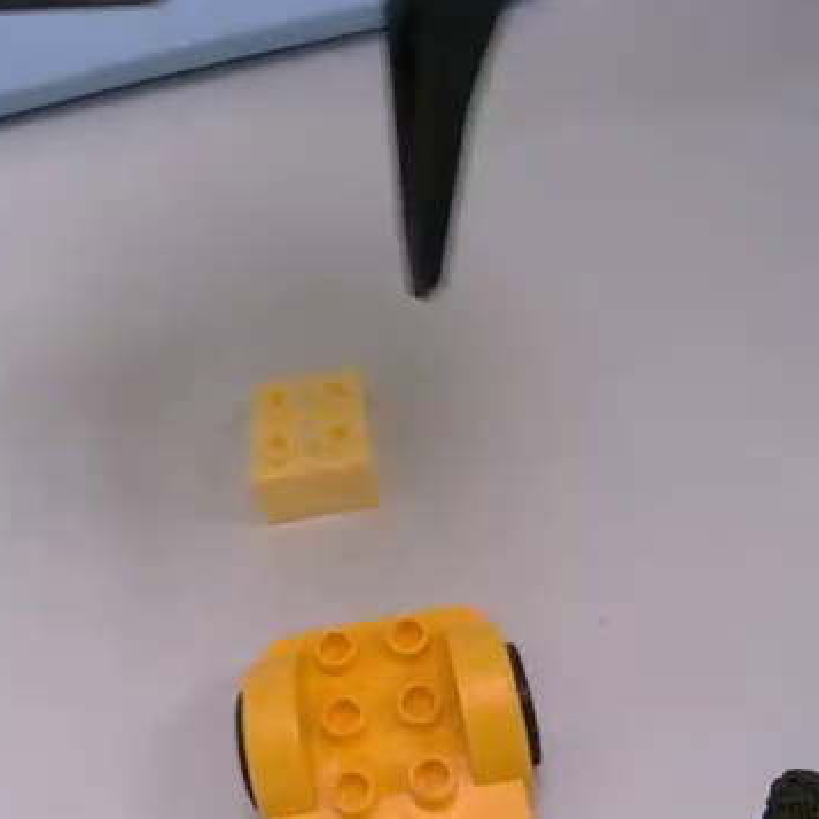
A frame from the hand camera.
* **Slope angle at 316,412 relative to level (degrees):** 6
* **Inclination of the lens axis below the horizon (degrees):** 47
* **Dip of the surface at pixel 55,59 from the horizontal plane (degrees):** 3
